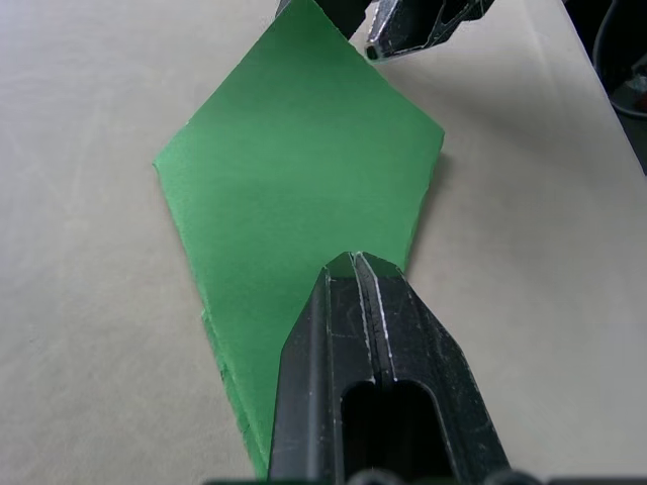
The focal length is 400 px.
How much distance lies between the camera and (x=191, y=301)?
9.4cm

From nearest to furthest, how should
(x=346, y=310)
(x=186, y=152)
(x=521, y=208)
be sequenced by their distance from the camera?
(x=346, y=310) < (x=186, y=152) < (x=521, y=208)

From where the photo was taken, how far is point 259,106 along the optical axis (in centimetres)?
12.4

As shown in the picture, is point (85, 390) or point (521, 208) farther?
point (521, 208)

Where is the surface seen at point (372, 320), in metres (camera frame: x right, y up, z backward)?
(0.008, -0.013, -0.066)

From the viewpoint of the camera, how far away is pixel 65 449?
0.077m

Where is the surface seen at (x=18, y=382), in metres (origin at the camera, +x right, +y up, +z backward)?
(-0.062, -0.029, -0.081)

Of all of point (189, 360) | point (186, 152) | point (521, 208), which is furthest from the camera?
point (521, 208)

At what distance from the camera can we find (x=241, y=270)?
10.0cm

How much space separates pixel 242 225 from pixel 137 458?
57 millimetres

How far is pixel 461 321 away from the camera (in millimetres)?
116

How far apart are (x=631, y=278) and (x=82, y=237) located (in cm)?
18.6

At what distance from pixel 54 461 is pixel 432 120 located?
13.0cm

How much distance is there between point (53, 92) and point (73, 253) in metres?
0.056

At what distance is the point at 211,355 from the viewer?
0.088 metres

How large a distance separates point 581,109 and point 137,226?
0.735ft

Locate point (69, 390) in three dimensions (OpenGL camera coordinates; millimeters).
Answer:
(-53, -31, -82)

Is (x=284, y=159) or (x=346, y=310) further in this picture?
(x=284, y=159)

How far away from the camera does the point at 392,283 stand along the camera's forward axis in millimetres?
73

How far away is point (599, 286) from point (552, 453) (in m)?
0.069

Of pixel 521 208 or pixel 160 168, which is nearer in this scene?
pixel 160 168

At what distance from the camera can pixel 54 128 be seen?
0.112 meters

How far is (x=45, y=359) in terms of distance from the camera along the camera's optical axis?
84mm
